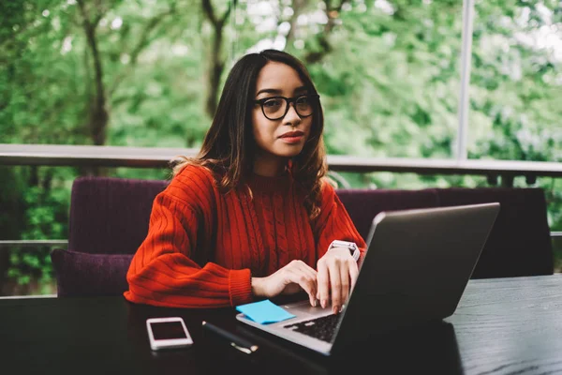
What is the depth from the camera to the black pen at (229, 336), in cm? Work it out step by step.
Edge pixels: (201, 324), (255, 351)
Actual size across the line of sight ≈ 10.0 cm
Apparent size = √((255 - 201)² + (351 - 324)²) = 60 px
Focal length ≈ 520 px
Depth = focal length × actual size / apparent size = 520 × 10.0 / 60 = 86.7 cm
